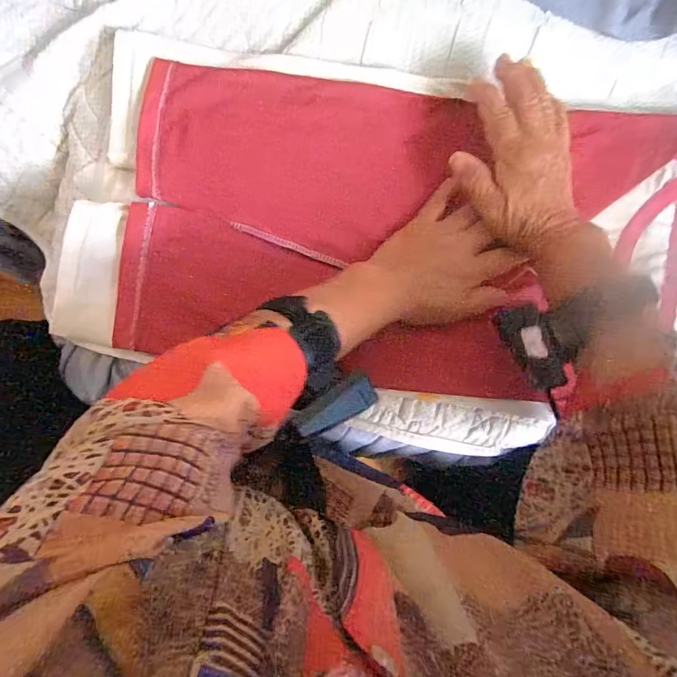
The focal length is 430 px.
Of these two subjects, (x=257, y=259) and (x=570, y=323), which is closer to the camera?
(x=570, y=323)

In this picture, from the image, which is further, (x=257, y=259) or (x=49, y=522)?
(x=257, y=259)

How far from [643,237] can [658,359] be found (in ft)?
0.650

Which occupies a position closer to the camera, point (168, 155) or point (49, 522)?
point (49, 522)

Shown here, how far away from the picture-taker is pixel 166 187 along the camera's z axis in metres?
0.343

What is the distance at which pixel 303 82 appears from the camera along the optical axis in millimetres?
371

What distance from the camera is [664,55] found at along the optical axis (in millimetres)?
425

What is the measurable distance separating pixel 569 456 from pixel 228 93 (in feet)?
1.279

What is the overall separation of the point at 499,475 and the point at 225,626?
1.089 ft

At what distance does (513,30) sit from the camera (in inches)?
15.29

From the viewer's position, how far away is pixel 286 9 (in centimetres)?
36.6

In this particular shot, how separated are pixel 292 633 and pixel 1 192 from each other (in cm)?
43.5

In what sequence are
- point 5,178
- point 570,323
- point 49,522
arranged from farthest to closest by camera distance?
1. point 5,178
2. point 570,323
3. point 49,522

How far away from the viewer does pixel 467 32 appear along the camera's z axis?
15.07 inches

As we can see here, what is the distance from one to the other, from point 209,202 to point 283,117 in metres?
0.098

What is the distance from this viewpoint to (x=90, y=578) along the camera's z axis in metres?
0.144

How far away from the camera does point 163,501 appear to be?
7.30 inches

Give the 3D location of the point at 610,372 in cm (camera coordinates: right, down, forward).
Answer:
(18.3, 2.4, 29.8)

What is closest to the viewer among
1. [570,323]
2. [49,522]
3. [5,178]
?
[49,522]

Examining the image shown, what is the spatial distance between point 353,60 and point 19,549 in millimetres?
410

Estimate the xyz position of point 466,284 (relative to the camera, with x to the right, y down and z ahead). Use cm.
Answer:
(10.6, -4.5, 36.5)

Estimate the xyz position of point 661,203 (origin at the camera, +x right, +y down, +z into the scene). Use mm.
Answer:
(311, -129, 432)

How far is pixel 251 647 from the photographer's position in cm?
16.5
